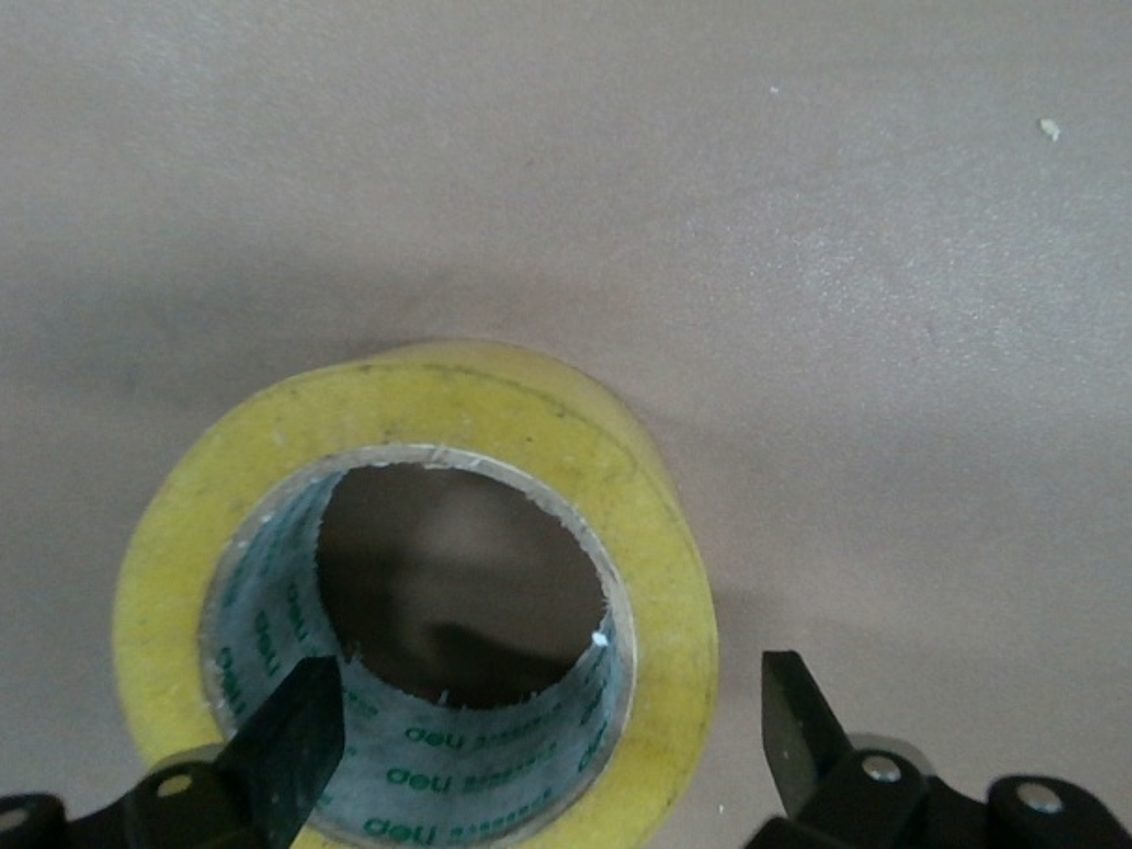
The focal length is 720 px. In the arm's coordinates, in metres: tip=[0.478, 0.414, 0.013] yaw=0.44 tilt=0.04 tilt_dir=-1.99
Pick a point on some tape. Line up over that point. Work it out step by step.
Tape: at (585, 764)
Where the gripper would land: (555, 654)
Error right in the picture ≈ 0.008 m
Error up in the picture ≈ -0.004 m
Picture right, in the arm's axes = (cos(yaw), sin(yaw)) = (cos(0.44), sin(0.44)) = (0.905, 0.426)
Picture up, in the arm's axes = (-sin(yaw), cos(yaw)) = (-0.426, 0.905)
Move = error right · picture right + error up · picture up = 0.008 · (0.905, 0.426) + (-0.004) · (-0.426, 0.905) = (0.009, 0.000) m
New position = tip + move = (0.478, 0.414) + (0.009, 0.000) = (0.487, 0.414) m
Length of the move = √(0.009² + 0.000²) = 0.009 m
Lined up before moving (within 0.02 m)? 0.009 < 0.02, so yes
